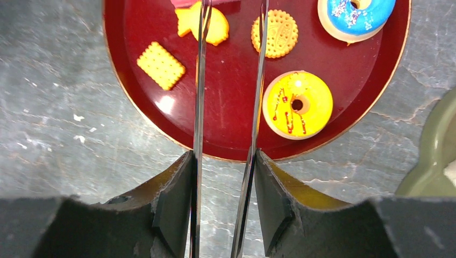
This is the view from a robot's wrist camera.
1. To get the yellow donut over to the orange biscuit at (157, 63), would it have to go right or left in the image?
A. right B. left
B
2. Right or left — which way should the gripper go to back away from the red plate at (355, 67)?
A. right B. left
B
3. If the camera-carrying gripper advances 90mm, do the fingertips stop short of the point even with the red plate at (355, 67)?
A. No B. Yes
B
